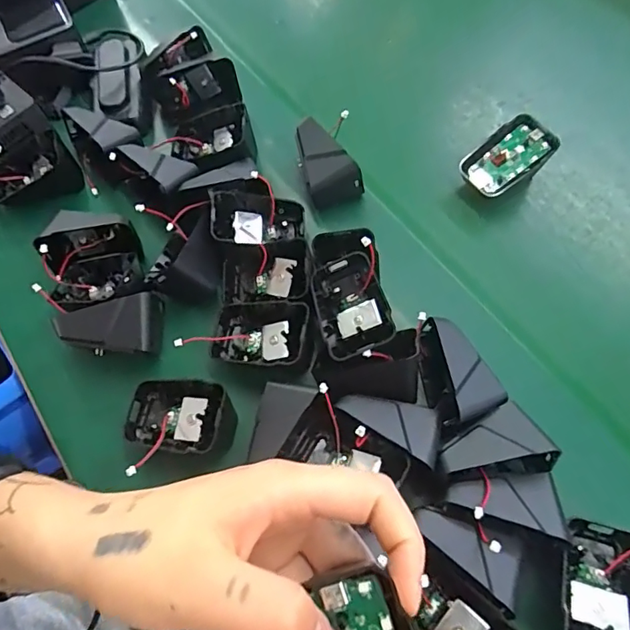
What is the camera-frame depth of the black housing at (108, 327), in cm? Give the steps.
Edges: (52, 322), (163, 321)
Physical size parallel to the image plane ≈ 7.7 cm
Apparent size = √((163 - 52)² + (322 - 321)²) = 111 px
Focal length ≈ 500 px
Depth = focal length · physical size / apparent size = 500 · 7.7 / 111 = 34.7 cm
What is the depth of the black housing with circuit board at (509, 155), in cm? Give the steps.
Edges: (473, 187), (545, 127)
Physical size parallel to the image plane ≈ 7.6 cm
Apparent size = √((545 - 473)² + (187 - 127)²) = 94 px
Depth = focal length · physical size / apparent size = 500 · 7.6 / 94 = 40.4 cm
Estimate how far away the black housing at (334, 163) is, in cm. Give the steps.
Edges: (311, 116), (338, 205)
Physical size parallel to the image plane ≈ 7.3 cm
Apparent size = √((338 - 311)² + (205 - 116)²) = 93 px
Depth = focal length · physical size / apparent size = 500 · 7.3 / 93 = 39.2 cm
